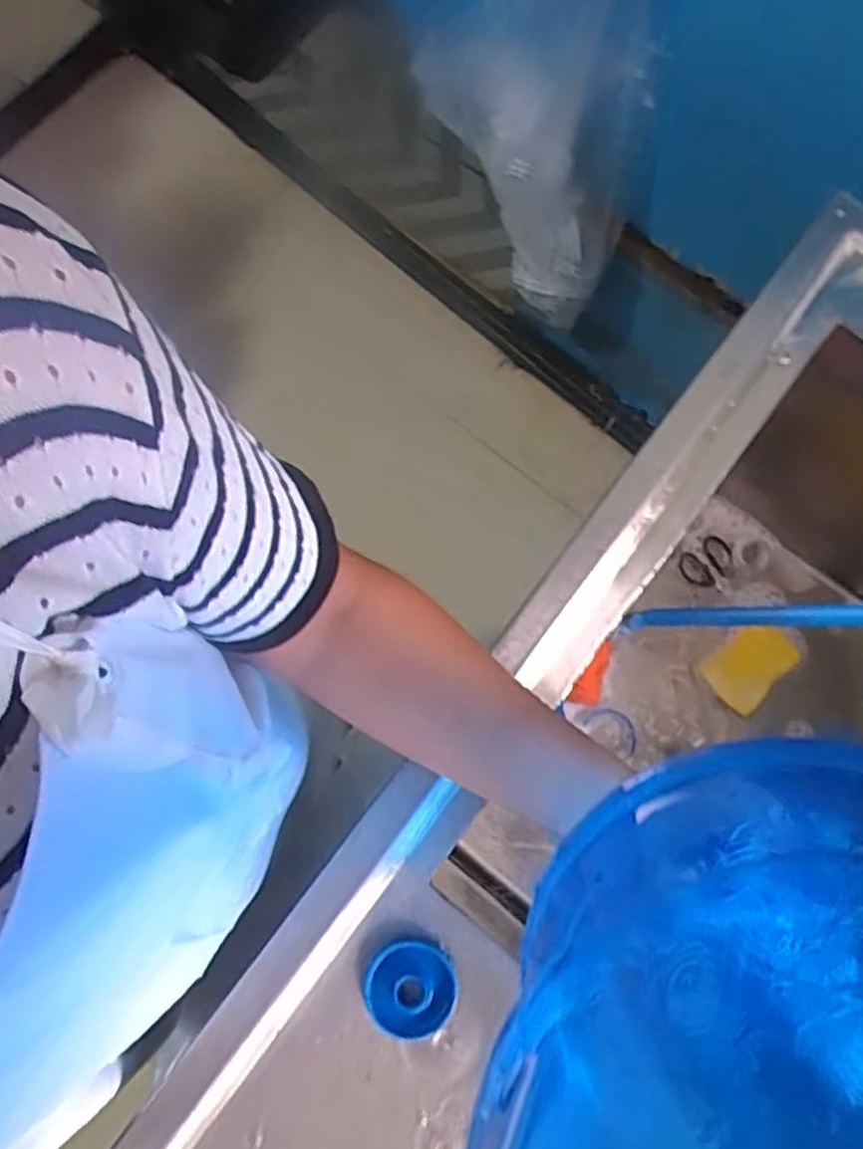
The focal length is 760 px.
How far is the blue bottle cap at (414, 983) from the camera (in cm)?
48.0
